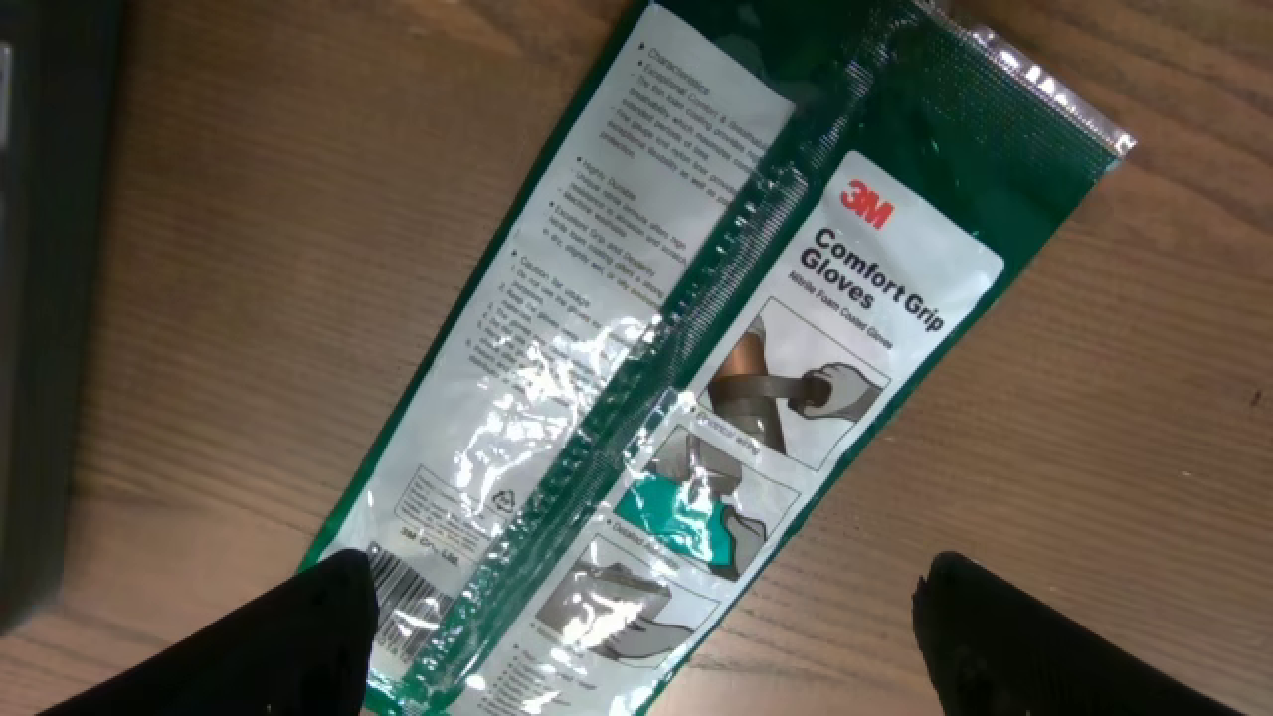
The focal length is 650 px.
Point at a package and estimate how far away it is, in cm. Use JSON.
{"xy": [820, 162], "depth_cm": 18.9}
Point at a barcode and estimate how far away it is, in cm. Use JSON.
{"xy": [412, 603], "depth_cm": 24.2}
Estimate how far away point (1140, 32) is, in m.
0.180
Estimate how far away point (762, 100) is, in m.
0.186
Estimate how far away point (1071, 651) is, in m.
0.063
